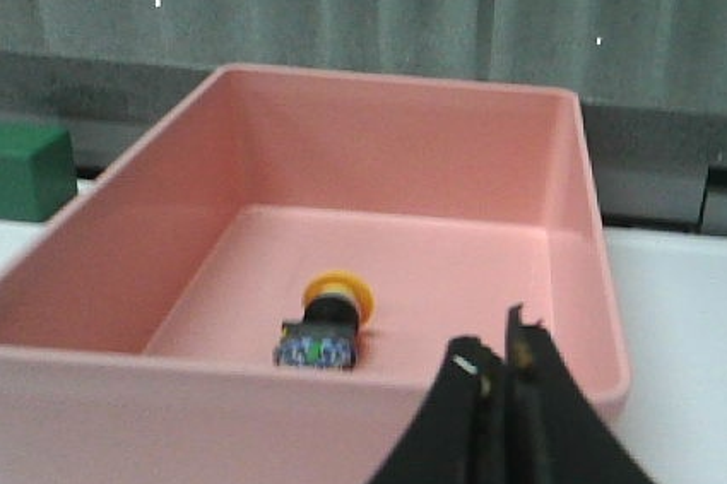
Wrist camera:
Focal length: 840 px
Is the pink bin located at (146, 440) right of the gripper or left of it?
Left.
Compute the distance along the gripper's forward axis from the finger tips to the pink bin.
145 millimeters.
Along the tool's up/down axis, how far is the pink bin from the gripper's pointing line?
Down 122 millimeters.
